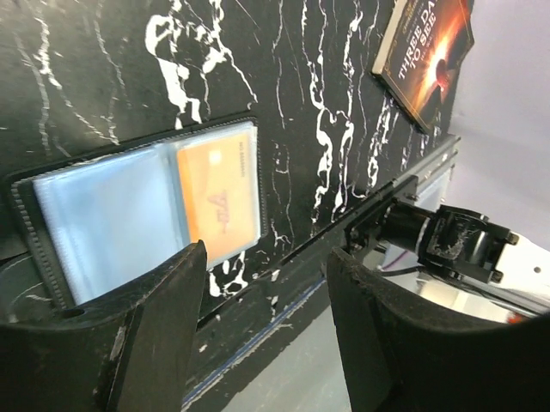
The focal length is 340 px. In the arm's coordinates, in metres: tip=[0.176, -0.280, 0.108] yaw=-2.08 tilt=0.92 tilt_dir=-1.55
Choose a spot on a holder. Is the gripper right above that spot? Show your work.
Holder: pixel (26, 215)
Going straight down, the gripper lands at: (160, 198)
Error right in the image ~ -0.065 m
Error up in the image ~ 0.010 m, ignoring height (the point only appears below the landing spot because of the viewpoint)
Image right, in the arm's axes = (cos(yaw), sin(yaw)) = (cos(-2.08), sin(-2.08)) = (-0.487, -0.873)
Image up, in the arm's axes = (-sin(yaw), cos(yaw)) = (0.873, -0.487)
Move = error right * image right + error up * image up = -0.065 * (-0.487, -0.873) + 0.010 * (0.873, -0.487) = (0.040, 0.052) m
Goal = tip + move = (0.176, -0.280) + (0.040, 0.052) = (0.216, -0.228) m
Length of the move = sqrt(0.040**2 + 0.052**2) = 0.066 m
Lined up (within 0.02 m)? 0.066 >= 0.02, so no
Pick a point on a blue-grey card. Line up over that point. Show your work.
Blue-grey card: pixel (113, 215)
Going straight down, the gripper lands at: (160, 198)
Error right in the image ~ -0.029 m
Error up in the image ~ -0.001 m
Image right, in the arm's axes = (cos(yaw), sin(yaw)) = (cos(-2.08), sin(-2.08)) = (-0.487, -0.873)
Image up, in the arm's axes = (-sin(yaw), cos(yaw)) = (0.873, -0.487)
Move = error right * image right + error up * image up = -0.029 * (-0.487, -0.873) + (-0.001) * (0.873, -0.487) = (0.013, 0.026) m
Goal = tip + move = (0.176, -0.280) + (0.013, 0.026) = (0.189, -0.254) m
Length of the move = sqrt(0.013**2 + 0.026**2) = 0.029 m
Lined up to begin with (within 0.02 m)? 0.029 >= 0.02, so no
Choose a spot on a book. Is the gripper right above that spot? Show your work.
Book: pixel (425, 56)
Going straight down, the gripper lands at: (160, 198)
Error right in the image ~ 0.368 m
Error up in the image ~ 0.071 m
Image right, in the arm's axes = (cos(yaw), sin(yaw)) = (cos(-2.08), sin(-2.08)) = (-0.487, -0.873)
Image up, in the arm's axes = (-sin(yaw), cos(yaw)) = (0.873, -0.487)
Move = error right * image right + error up * image up = 0.368 * (-0.487, -0.873) + 0.071 * (0.873, -0.487) = (-0.117, -0.356) m
Goal = tip + move = (0.176, -0.280) + (-0.117, -0.356) = (0.059, -0.636) m
Length of the move = sqrt((-0.117)**2 + (-0.356)**2) = 0.375 m
Lined up (within 0.02 m)? 0.375 >= 0.02, so no
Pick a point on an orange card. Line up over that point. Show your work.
Orange card: pixel (219, 193)
Going straight down, the gripper lands at: (160, 198)
Error right in the image ~ 0.042 m
Error up in the image ~ -0.010 m
Image right, in the arm's axes = (cos(yaw), sin(yaw)) = (cos(-2.08), sin(-2.08)) = (-0.487, -0.873)
Image up, in the arm's axes = (-sin(yaw), cos(yaw)) = (0.873, -0.487)
Move = error right * image right + error up * image up = 0.042 * (-0.487, -0.873) + (-0.010) * (0.873, -0.487) = (-0.029, -0.032) m
Goal = tip + move = (0.176, -0.280) + (-0.029, -0.032) = (0.147, -0.312) m
Length of the move = sqrt((-0.029)**2 + (-0.032)**2) = 0.043 m
Lined up to begin with (within 0.02 m)? 0.043 >= 0.02, so no
